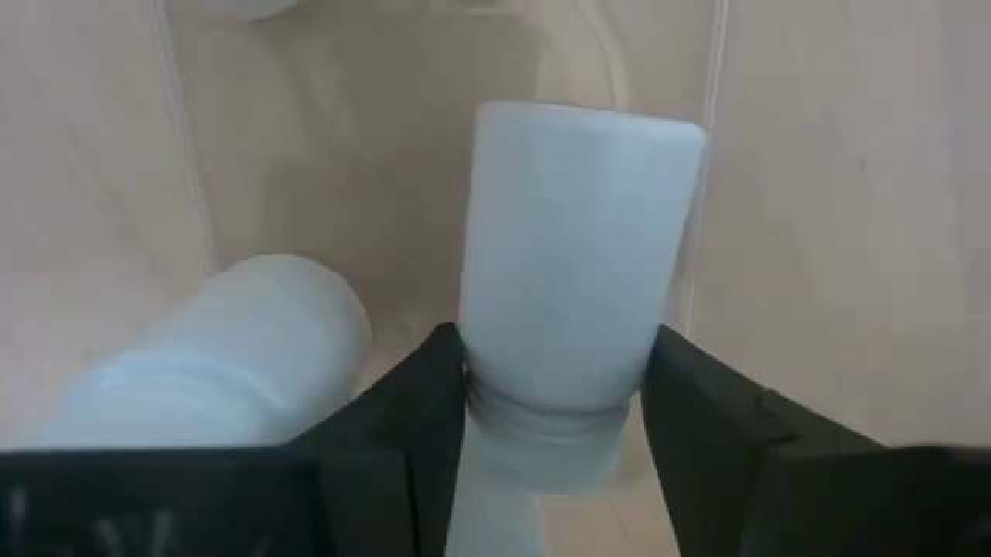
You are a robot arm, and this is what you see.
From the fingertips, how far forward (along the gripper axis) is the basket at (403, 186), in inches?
0.7 inches
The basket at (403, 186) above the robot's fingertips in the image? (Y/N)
Y
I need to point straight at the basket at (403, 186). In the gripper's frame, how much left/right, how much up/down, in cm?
left 3.1 centimetres and up 3.5 centimetres
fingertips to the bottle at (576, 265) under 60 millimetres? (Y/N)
Y
